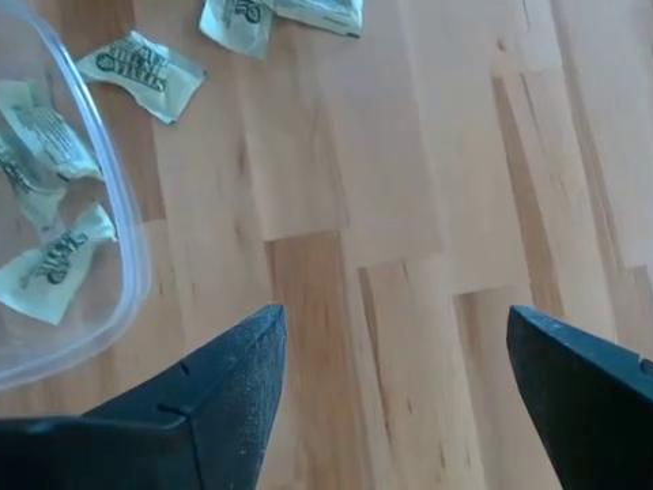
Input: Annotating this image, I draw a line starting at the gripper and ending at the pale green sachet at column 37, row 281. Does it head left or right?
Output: left
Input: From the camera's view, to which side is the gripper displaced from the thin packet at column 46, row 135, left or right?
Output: right
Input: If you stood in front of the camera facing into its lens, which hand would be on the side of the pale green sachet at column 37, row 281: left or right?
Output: right
